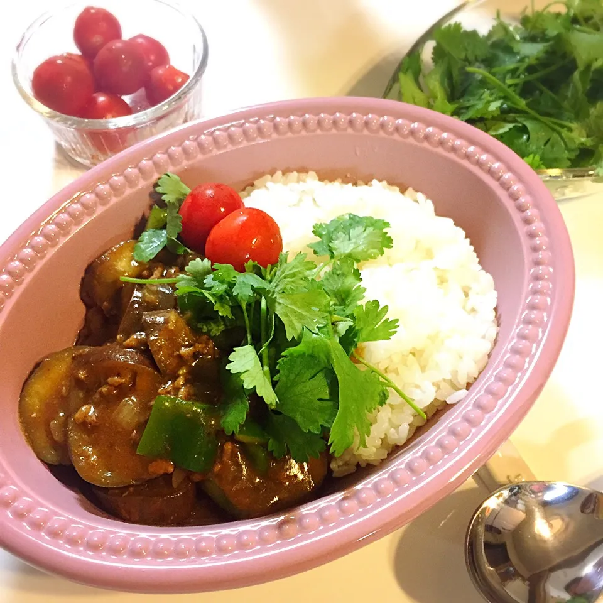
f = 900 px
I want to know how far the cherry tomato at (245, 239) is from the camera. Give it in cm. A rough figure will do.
I'd estimate 33 cm.

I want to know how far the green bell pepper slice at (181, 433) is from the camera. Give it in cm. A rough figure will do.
I'd estimate 30 cm.

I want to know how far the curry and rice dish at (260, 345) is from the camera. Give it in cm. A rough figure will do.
I'd estimate 31 cm.

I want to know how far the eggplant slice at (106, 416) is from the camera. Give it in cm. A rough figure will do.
I'd estimate 31 cm.

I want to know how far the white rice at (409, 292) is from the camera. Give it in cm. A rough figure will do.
I'd estimate 35 cm.

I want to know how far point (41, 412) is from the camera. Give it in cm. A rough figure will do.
I'd estimate 32 cm.

